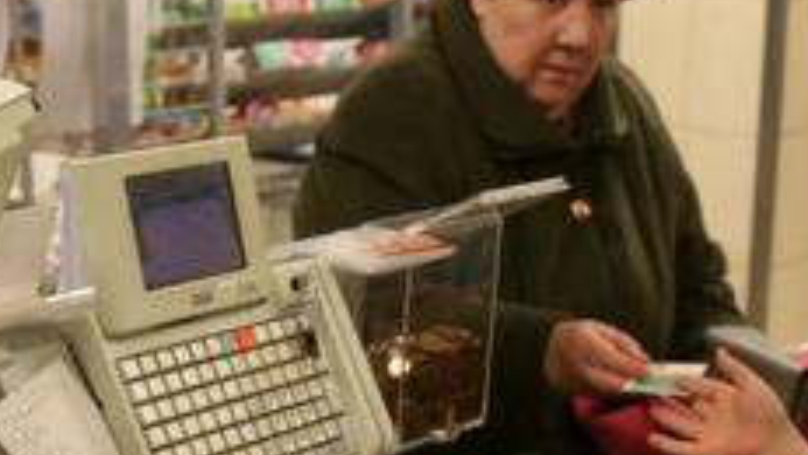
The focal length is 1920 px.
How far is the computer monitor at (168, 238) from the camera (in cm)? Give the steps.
Edge pixels: (68, 253), (261, 214)
Real size ~ 16.8 cm
Size in pixels = sqrt((261 - 68)**2 + (253 - 214)**2) = 197 px
Distance = focal length * real size / size in pixels = 1920 * 16.8 / 197 = 163.7 cm
